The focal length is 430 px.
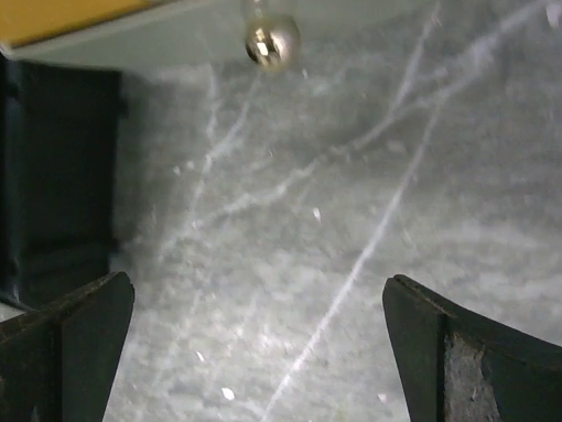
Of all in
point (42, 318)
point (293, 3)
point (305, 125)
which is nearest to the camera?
point (42, 318)

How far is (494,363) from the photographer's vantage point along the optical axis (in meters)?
0.073

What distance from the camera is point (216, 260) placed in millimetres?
266

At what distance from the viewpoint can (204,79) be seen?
10.10 inches

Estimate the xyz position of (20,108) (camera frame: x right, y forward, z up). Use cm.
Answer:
(-12.5, 20.6, 4.9)

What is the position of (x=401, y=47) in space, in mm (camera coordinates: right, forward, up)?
(59, 217, 80)

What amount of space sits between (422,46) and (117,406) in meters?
0.306

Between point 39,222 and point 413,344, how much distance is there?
0.657 ft

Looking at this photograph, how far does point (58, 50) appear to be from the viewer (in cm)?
18.3

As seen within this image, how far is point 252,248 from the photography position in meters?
0.256

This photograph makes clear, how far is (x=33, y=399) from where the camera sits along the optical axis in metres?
0.085

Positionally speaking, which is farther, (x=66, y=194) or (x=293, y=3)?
(x=66, y=194)

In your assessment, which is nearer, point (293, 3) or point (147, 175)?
point (293, 3)

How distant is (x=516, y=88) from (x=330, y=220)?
108mm

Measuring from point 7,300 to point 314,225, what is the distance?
0.172 meters

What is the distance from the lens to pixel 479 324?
0.094 m

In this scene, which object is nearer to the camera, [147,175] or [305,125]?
[305,125]

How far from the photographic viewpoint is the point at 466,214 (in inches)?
8.38

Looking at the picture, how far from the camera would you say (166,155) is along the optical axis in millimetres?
272

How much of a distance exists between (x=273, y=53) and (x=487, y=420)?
14.7 cm

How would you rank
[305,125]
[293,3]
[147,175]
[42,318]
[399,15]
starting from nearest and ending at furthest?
[42,318], [293,3], [399,15], [305,125], [147,175]

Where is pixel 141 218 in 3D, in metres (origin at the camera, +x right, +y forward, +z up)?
(-0.092, 0.283, -0.005)

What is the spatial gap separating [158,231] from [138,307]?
0.057m
